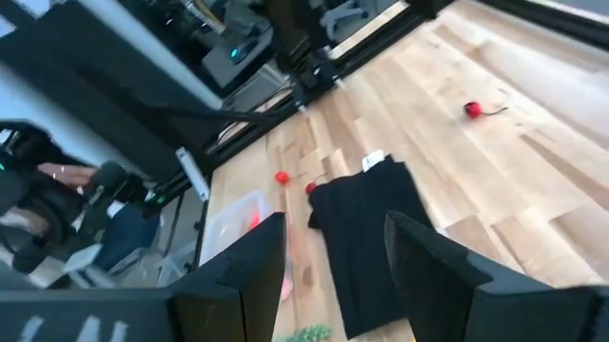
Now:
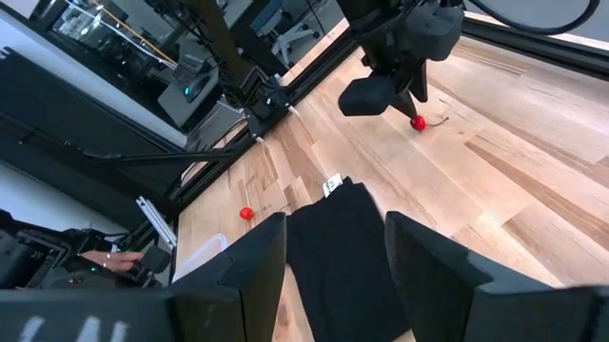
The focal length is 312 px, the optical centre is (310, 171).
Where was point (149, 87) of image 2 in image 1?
[193, 48]
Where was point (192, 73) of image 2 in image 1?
[241, 36]
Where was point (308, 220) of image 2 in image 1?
[345, 191]
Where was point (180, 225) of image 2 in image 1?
[213, 181]
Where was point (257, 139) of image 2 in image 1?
[299, 108]
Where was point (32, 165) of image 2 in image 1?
[79, 108]
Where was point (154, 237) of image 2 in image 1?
[188, 188]
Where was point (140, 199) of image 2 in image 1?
[180, 150]
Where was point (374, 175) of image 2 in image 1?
[417, 156]
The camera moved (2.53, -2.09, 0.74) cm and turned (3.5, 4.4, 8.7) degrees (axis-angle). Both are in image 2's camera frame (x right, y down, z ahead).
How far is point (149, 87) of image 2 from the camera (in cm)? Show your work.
Same point in image 1: (193, 48)
Lens distortion: small
With the camera's turn undone = (193, 48) rotated by (-3.5, -4.4, -8.7) degrees = (151, 87)
Parallax in x = 151 - 149 = 2 px, too small to triangulate
Estimated depth ≈ 361.8 cm
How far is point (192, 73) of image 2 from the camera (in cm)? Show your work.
Same point in image 1: (241, 36)
Lens distortion: small
With the camera's turn undone = (241, 36) rotated by (-3.5, -4.4, -8.7) degrees = (199, 69)
Parallax in x = 199 - 192 = 7 px, too small to triangulate
Estimated depth ≈ 129.8 cm
